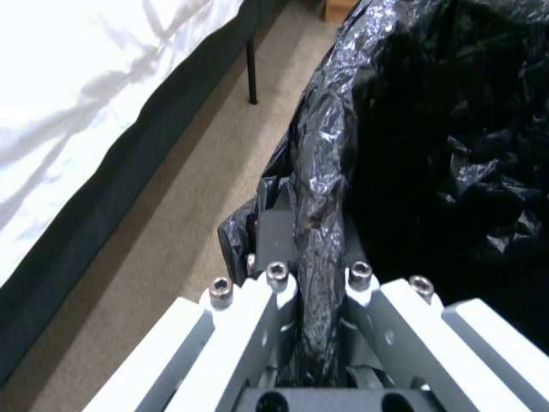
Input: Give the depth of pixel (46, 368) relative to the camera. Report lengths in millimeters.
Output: 481 mm
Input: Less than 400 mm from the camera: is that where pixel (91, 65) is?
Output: yes
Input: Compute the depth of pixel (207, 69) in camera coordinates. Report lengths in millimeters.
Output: 551 mm
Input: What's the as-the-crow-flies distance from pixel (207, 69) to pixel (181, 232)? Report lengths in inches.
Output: 10.8 in
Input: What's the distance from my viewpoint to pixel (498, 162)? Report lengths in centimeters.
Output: 17.5 cm
